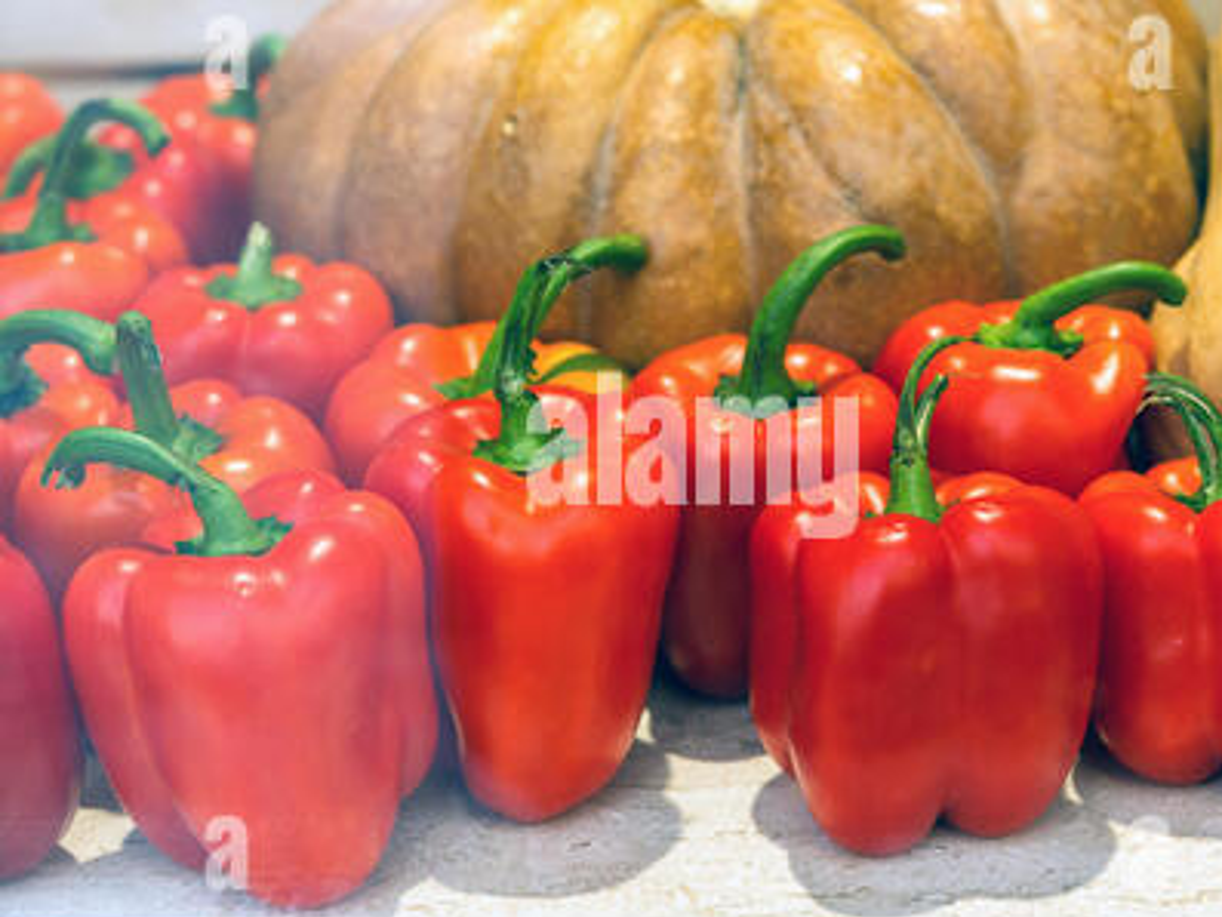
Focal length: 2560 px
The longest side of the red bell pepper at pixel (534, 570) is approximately 0.129 meters.
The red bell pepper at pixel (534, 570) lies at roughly 0.606 meters from the camera.
